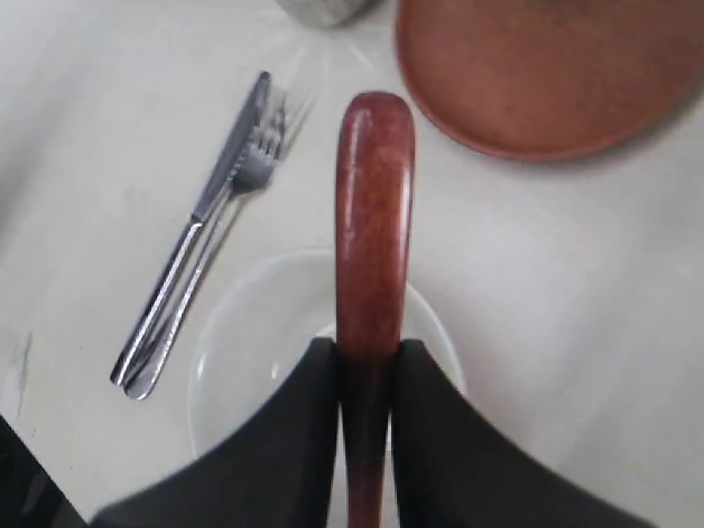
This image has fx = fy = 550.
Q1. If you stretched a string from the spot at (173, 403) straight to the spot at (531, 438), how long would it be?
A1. roughly 7.6 in

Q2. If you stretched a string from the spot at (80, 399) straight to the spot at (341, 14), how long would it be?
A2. roughly 10.9 in

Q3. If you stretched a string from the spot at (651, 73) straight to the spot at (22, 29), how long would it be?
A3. roughly 17.3 in

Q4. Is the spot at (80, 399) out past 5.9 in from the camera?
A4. yes

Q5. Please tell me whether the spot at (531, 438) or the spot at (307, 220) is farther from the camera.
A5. the spot at (307, 220)

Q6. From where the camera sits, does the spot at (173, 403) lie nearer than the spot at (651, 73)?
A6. no

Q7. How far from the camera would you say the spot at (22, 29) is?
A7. roughly 16.7 in

